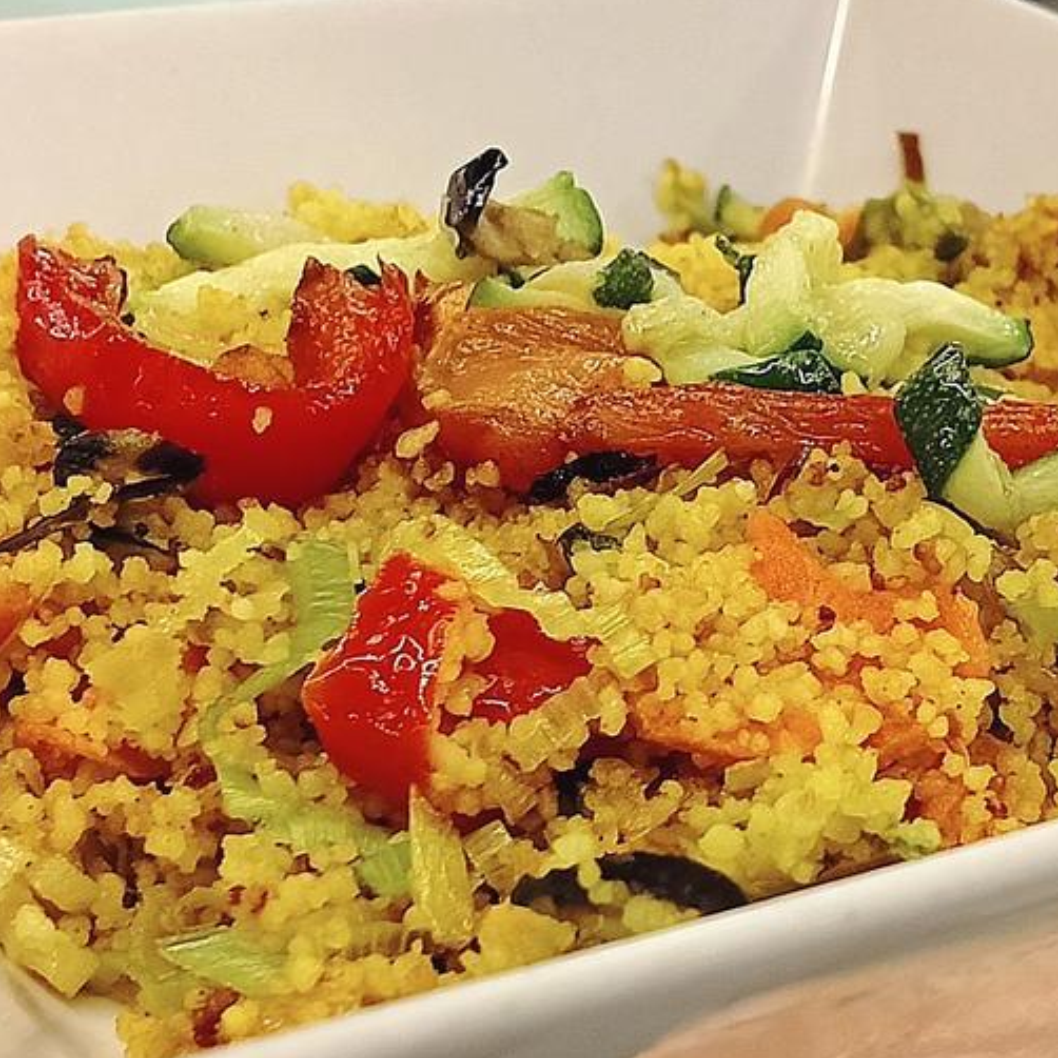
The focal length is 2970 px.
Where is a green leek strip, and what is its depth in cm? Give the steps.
Location: (279, 797)
Endpoints: (291, 546), (310, 858)
Apparent size = sqrt((310 - 291)^2 + (858 - 546)^2) = 313 px
Real size: about 3.0 cm
Distance = focal length * real size / apparent size = 2970 * 3.0 / 313 = 28.5 cm
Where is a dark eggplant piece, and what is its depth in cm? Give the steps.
Location: (639, 879)
Endpoints: (511, 888), (736, 884)
Apparent size = sqrt((736 - 511)^2 + (888 - 884)^2) = 225 px
Real size: about 2.0 cm
Distance = focal length * real size / apparent size = 2970 * 2.0 / 225 = 26.4 cm
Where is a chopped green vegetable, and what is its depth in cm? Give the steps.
Location: (823, 315)
Endpoints: (624, 319), (1025, 323)
Apparent size = sqrt((1025 - 624)^2 + (323 - 319)^2) = 401 px
Real size: about 4.8 cm
Distance = focal length * real size / apparent size = 2970 * 4.8 / 401 = 35.6 cm
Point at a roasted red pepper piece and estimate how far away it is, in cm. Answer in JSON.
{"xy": [787, 426], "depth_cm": 32.9}
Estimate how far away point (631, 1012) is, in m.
0.23
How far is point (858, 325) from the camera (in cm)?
35.9
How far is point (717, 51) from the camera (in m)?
0.45
